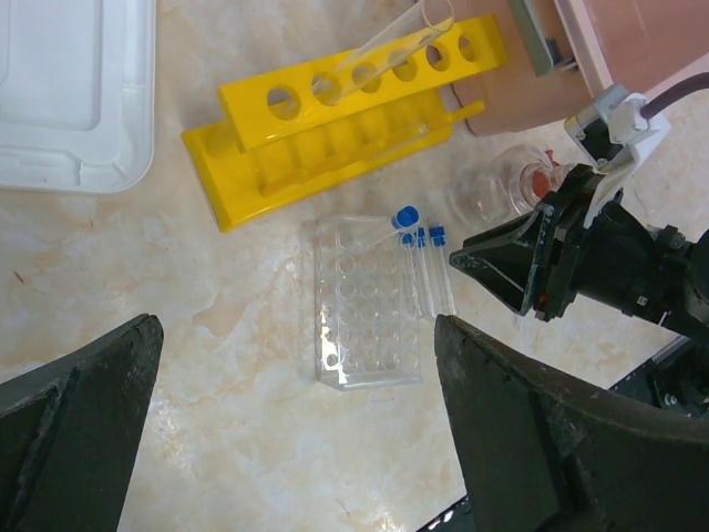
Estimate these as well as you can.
Looking at the image, does the blue cap at pixel [407, 216] sit to the right of the end effector? Yes.
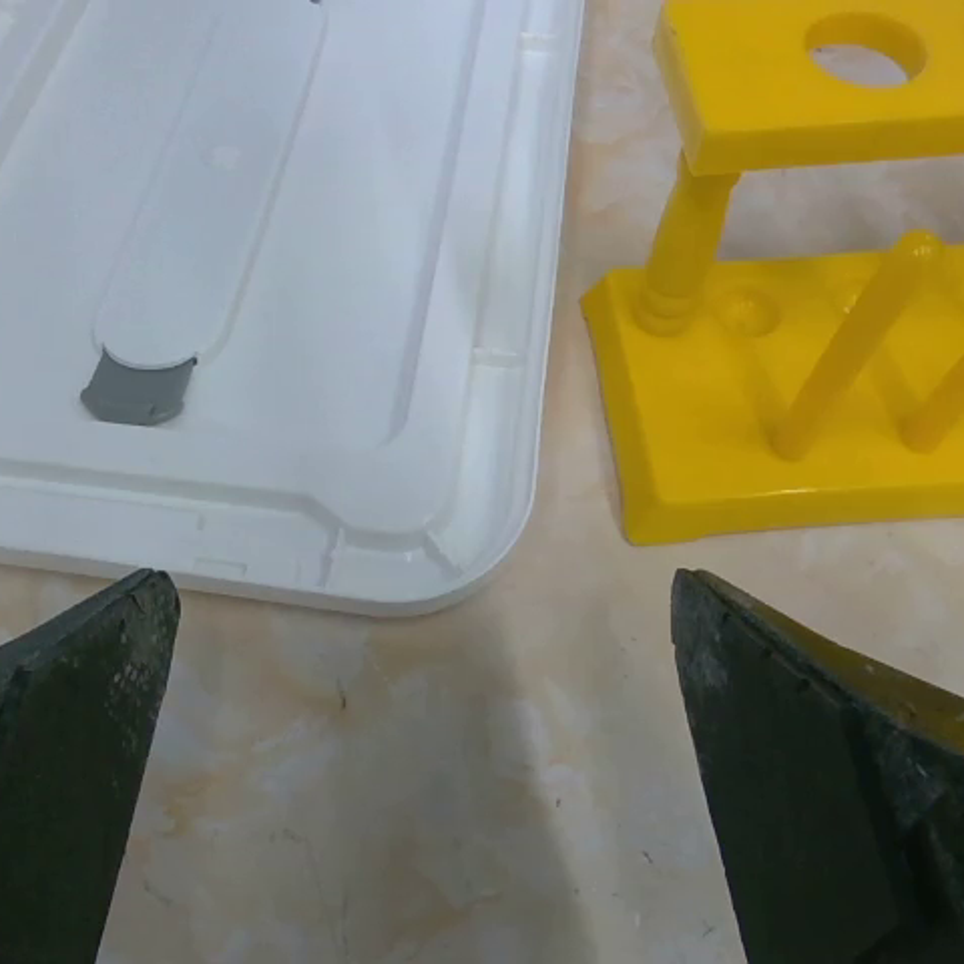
Looking at the image, does the yellow tube rack at pixel [914, 380] sit to the right of the end effector? Yes.
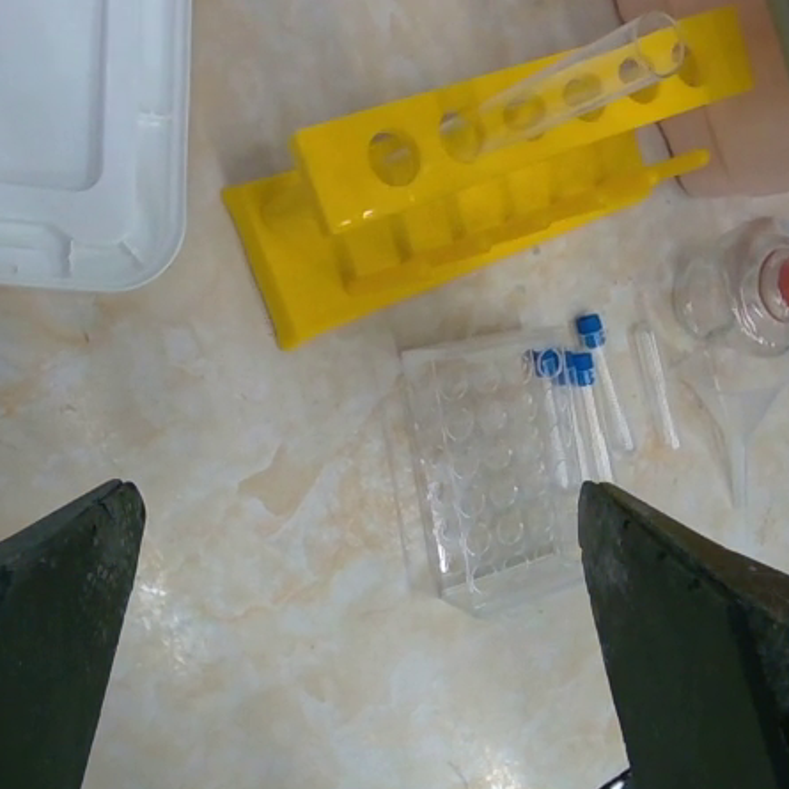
Looking at the image, does the funnel at pixel [738, 382] sit to the right of the end effector? Yes.
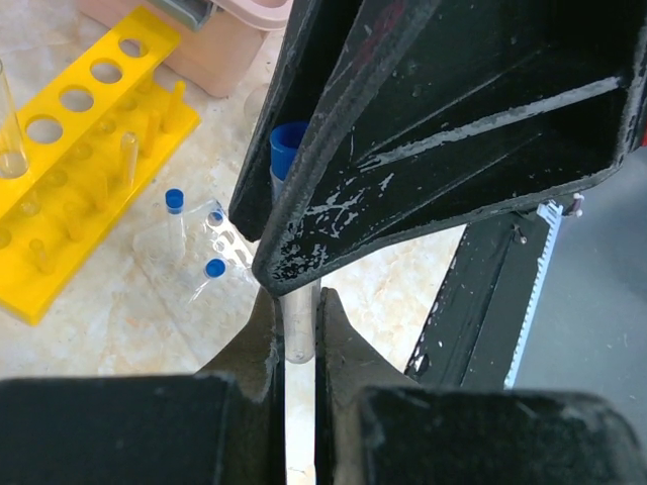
Looking at the image, does the yellow tube rack at pixel [14, 250] sit to the right of the end effector? No.
